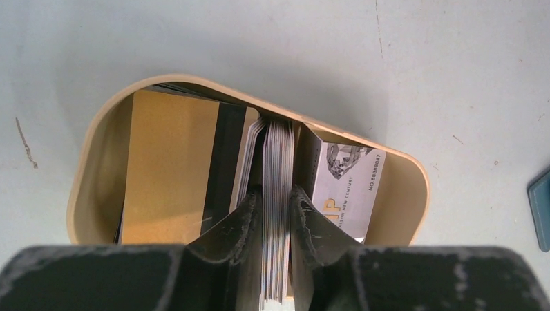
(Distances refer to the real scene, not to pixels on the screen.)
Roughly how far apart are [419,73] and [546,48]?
128 millimetres

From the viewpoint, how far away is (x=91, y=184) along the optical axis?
4.90 inches

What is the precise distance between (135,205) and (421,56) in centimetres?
19.9

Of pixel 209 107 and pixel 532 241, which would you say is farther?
pixel 532 241

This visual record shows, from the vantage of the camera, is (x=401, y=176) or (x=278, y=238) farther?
(x=401, y=176)

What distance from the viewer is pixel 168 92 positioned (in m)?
0.126

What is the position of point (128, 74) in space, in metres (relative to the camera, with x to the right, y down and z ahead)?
(-0.074, -0.041, 0.151)

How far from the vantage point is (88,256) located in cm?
3.3

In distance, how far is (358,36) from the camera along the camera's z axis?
0.600 feet

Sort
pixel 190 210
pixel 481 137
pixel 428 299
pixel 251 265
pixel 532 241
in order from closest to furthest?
pixel 428 299 → pixel 251 265 → pixel 190 210 → pixel 481 137 → pixel 532 241

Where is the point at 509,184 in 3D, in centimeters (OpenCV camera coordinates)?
(22.3, 2.8, 27.5)

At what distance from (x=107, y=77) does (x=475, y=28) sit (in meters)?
0.241

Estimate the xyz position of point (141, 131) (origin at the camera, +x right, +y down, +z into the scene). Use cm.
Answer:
(-5.7, -1.0, 12.7)

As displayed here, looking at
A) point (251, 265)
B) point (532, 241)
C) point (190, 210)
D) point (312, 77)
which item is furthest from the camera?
point (532, 241)

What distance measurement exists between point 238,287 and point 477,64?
24.7 centimetres

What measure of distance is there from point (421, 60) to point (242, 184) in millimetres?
153

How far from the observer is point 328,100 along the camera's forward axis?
0.190m

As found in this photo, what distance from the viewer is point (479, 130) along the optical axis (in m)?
0.240

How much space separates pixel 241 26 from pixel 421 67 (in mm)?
128

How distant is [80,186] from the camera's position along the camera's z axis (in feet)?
0.388

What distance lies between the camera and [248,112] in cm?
13.6

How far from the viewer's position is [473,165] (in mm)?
251
